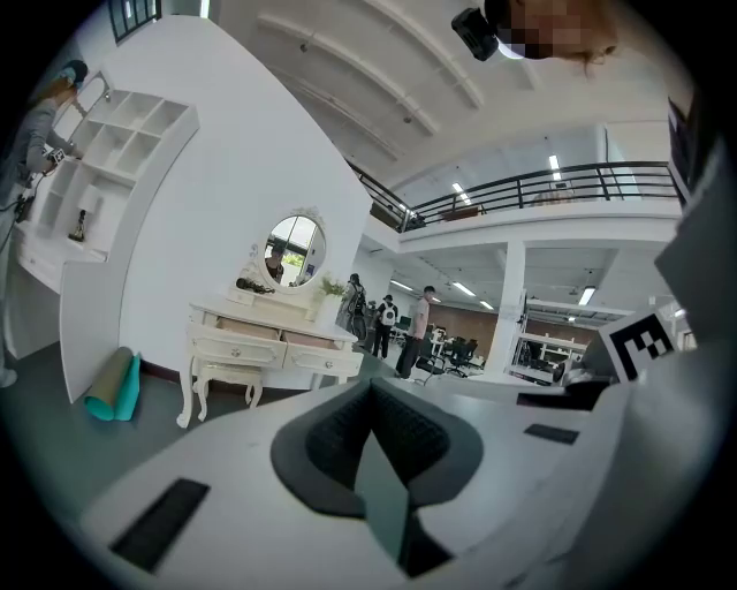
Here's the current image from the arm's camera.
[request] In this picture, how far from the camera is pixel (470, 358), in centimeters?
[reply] 488.1
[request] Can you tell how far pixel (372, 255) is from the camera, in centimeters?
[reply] 484.1
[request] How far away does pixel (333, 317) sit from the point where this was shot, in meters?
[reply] 1.177
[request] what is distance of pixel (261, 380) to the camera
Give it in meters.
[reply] 0.912
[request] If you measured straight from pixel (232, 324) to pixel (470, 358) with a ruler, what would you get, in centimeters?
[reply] 607.8
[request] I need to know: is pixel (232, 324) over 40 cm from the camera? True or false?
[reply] True
